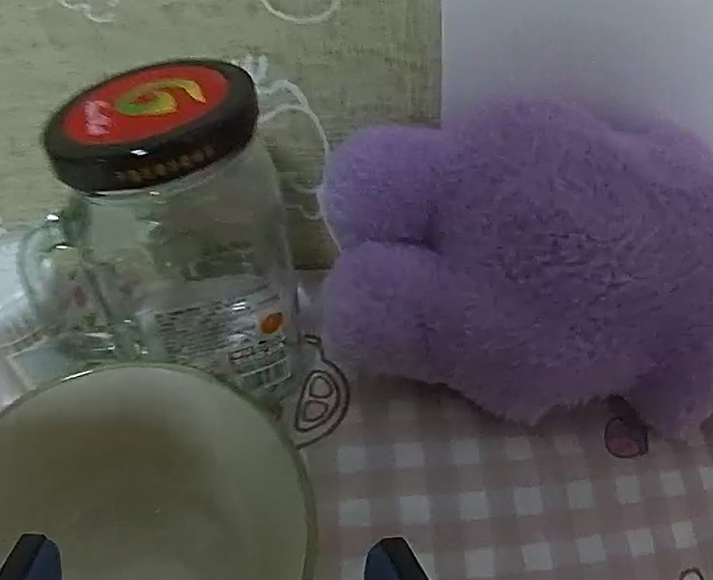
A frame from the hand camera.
> Any idea how far the spot at pixel [124, 102] is from the spot at pixel [239, 199]? Use cm. Just the number.
5.0
> How far off is the spot at pixel [694, 244] from whoever took this picture? Use cm. Just the number.
21.3
> Camera distance of the spot at pixel [611, 369]? Use cm. Just the number.
22.8
